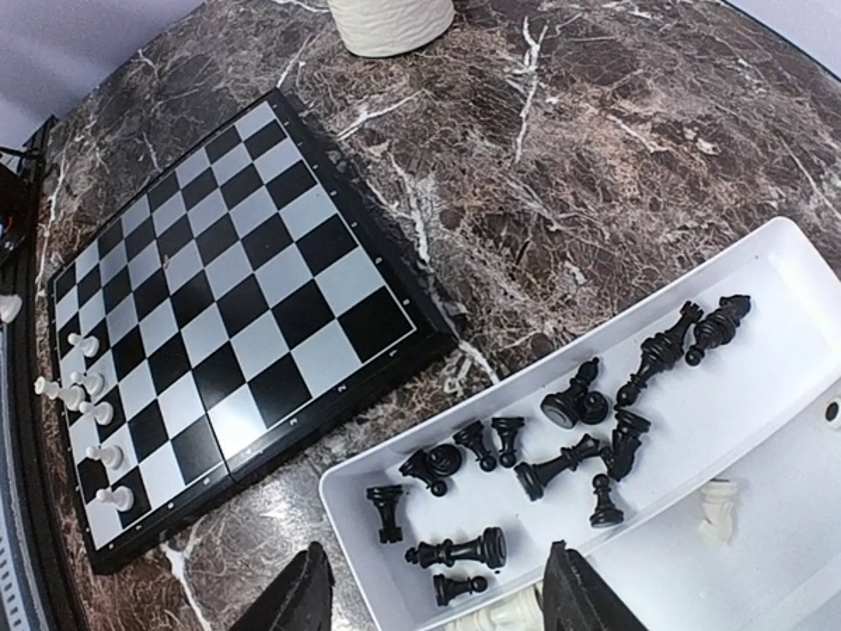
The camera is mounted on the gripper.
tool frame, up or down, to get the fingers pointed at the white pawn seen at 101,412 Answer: For pointing at the white pawn seen at 101,412, the required vertical shift in the gripper frame is down.
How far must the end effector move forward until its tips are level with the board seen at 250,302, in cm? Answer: Roughly 19.1 cm.
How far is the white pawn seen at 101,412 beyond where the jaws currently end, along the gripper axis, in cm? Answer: 15.3 cm forward.
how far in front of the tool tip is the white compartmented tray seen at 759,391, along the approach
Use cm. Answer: 10.6 cm more.
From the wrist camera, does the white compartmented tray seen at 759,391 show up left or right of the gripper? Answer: The answer is right.
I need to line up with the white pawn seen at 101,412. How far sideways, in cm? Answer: Approximately 22.4 cm to the left.
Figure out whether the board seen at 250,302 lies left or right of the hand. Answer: Left!
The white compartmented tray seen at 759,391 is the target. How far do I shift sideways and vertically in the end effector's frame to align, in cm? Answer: It's 16.0 cm to the right and 2.7 cm down in the gripper's frame.
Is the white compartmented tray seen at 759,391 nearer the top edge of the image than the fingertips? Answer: Yes.
